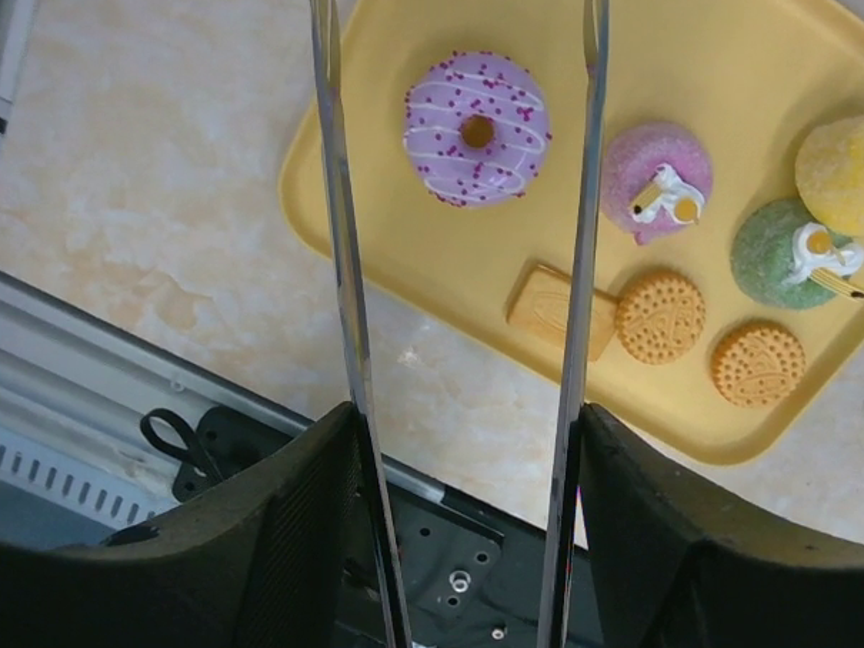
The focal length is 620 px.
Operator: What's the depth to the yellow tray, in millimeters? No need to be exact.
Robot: 291 millimetres
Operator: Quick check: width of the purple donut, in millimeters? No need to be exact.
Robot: 64 millimetres
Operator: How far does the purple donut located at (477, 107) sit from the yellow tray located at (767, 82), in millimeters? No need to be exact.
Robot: 141 millimetres
